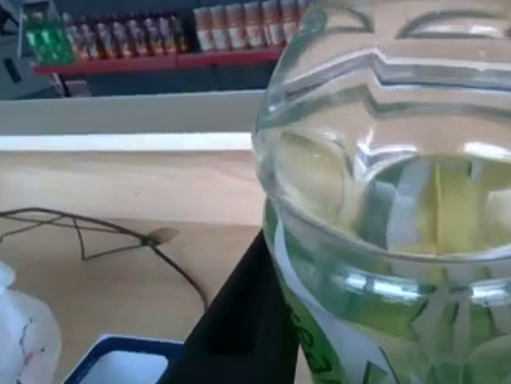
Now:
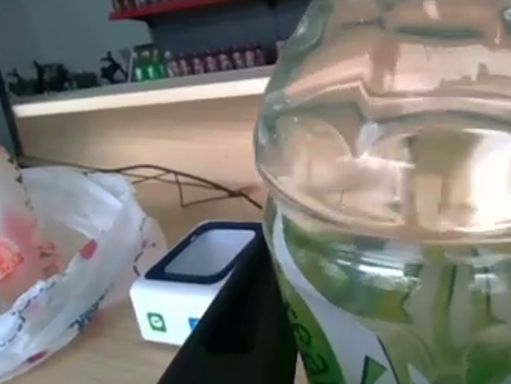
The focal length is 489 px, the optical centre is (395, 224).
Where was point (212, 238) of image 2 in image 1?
[115, 365]
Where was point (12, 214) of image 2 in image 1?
out of view
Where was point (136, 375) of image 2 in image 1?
out of view
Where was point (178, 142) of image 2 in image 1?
[75, 174]
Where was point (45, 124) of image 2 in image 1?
out of view
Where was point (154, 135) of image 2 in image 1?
[44, 164]
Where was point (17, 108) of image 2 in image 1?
out of view
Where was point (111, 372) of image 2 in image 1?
out of view
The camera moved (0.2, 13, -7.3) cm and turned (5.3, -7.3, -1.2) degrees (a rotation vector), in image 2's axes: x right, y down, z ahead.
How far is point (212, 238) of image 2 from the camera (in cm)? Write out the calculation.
Same point in image 1: (115, 365)
Lens distortion: small
With the camera's turn undone = (115, 365) rotated by (-5.3, 7.3, 1.2) degrees = (182, 400)
Shift in y = 400 − 238 = 162 px
Pixels from centre = 400 − 224 = 176 px
Depth = (focal length × move down − pixels from centre × move ahead) / shift = (489 × 13 − 176 × (-7.3)) / 162 = (6357 − (-1284.8)) / 162 = 7641.8 / 162 = 47.2 cm
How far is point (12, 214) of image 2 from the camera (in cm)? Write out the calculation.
Same point in image 1: out of view, so can't triangulate
Depth by eye ≈ 50.9 cm
